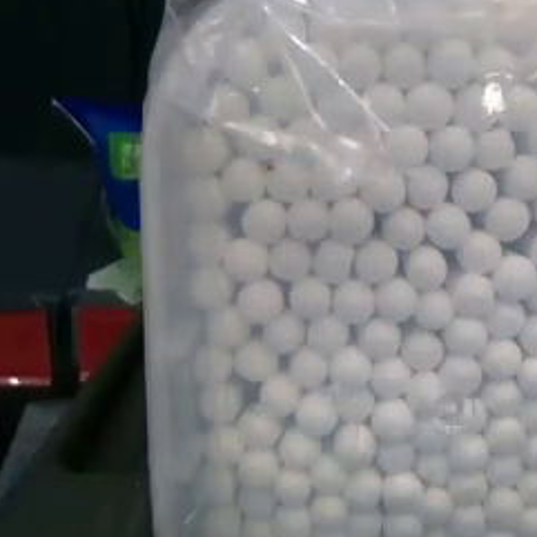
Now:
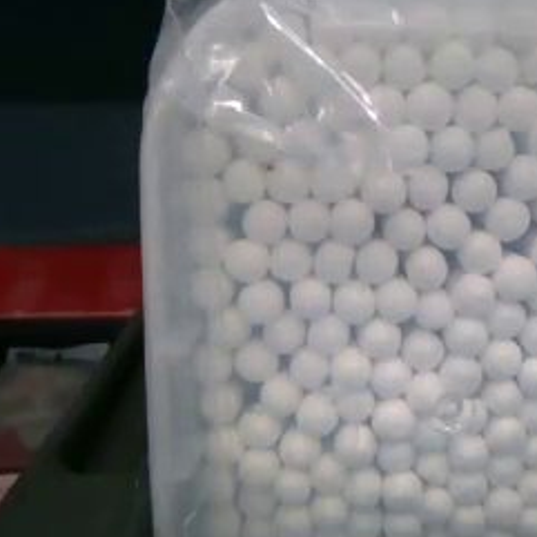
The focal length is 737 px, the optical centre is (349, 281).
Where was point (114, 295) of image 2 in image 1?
out of view
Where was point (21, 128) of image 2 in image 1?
out of view
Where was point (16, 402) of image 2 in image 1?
out of view
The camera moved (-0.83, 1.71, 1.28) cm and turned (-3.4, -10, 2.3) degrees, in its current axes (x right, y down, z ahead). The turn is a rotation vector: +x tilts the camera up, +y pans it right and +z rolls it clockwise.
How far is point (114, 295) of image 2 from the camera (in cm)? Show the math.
In image 1: out of view, so can't triangulate
Estimated depth: about 37.7 cm
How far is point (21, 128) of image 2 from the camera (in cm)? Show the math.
In image 1: out of view, so can't triangulate
Estimated depth: about 46.7 cm
